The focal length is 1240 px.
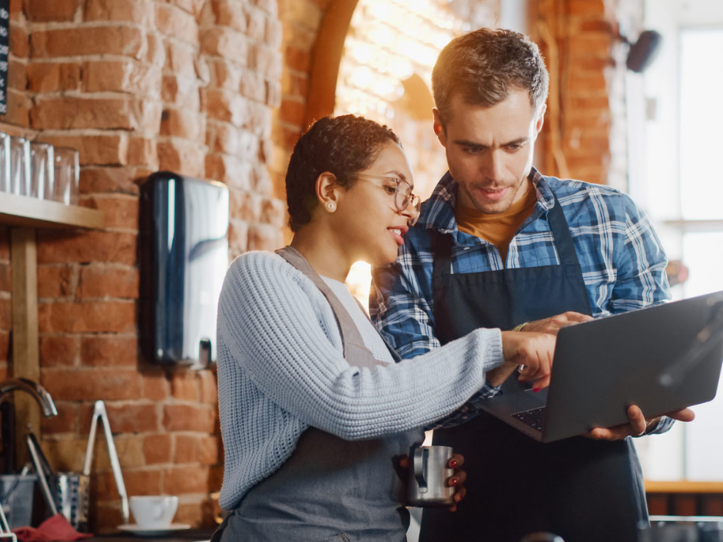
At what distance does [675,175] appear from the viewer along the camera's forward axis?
300 inches

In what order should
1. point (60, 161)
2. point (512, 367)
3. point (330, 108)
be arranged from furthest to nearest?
point (330, 108) > point (60, 161) > point (512, 367)

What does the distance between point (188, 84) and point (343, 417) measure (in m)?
1.70

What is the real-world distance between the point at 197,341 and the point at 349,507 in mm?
1390

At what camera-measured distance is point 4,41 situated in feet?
9.96

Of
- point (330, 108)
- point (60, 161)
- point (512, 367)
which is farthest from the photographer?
point (330, 108)

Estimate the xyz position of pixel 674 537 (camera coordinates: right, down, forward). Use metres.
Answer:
(0.25, 0.21, 1.00)

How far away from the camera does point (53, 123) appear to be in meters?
3.04

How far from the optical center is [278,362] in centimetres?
170

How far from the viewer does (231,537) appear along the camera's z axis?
1.80 metres

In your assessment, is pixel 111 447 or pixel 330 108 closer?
pixel 111 447

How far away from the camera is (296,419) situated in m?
1.75

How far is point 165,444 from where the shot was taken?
10.0 ft

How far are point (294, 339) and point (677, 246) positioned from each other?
20.5 ft

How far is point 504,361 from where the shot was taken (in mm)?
1813

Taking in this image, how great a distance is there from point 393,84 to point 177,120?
3.88 feet

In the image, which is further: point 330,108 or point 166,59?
point 330,108

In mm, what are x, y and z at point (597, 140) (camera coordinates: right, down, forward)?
(1193, -659, 6299)

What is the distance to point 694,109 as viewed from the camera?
25.4 feet

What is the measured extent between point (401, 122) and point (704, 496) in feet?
7.15

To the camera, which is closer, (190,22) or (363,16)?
(190,22)

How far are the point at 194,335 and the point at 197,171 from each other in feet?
1.41

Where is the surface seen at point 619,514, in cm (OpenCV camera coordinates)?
(43, 41, 208)
